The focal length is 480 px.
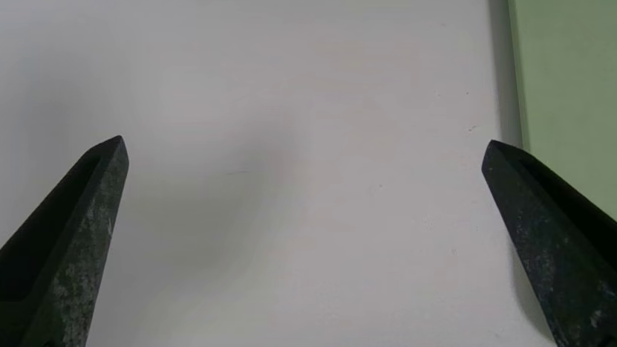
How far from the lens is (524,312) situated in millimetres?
243

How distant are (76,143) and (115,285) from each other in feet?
0.267

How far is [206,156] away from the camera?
0.835 ft

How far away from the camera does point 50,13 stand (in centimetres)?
27.0

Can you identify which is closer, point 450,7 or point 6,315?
point 6,315

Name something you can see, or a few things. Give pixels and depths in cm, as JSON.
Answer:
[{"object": "table", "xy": [238, 85], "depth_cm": 26.4}]

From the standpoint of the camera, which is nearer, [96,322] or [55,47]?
[96,322]

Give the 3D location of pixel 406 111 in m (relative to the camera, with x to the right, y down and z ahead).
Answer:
(0.052, -0.034, 0.263)

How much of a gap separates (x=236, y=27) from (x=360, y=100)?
0.083 m

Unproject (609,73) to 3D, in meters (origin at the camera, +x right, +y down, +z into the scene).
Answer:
(0.161, -0.054, 0.269)

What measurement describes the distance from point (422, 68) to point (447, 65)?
0.014 meters

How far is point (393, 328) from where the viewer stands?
23.9 centimetres

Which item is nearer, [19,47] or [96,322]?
[96,322]

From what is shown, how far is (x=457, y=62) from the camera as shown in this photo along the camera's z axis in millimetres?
270

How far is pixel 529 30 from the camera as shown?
0.897 feet

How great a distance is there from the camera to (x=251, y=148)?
0.256 meters

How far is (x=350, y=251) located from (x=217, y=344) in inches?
3.17

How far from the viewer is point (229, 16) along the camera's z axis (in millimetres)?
273
